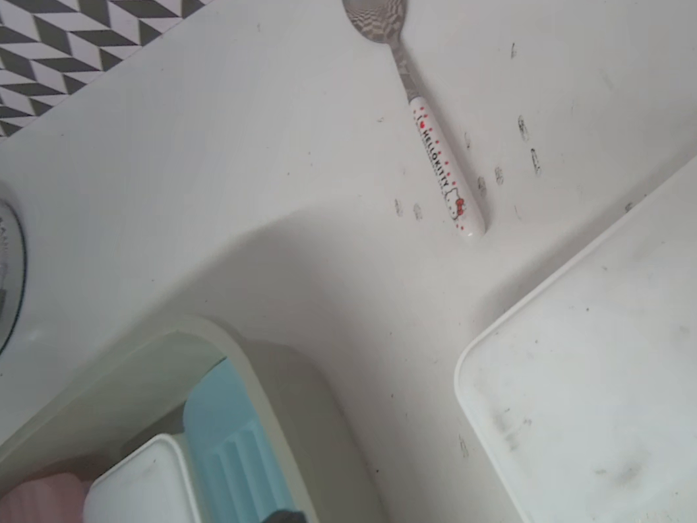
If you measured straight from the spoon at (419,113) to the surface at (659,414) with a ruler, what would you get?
Just about 7.1in.
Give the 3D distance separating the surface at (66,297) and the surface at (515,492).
It's about 15.4in.
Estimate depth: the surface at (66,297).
It's roughly 17.1in from the lens.
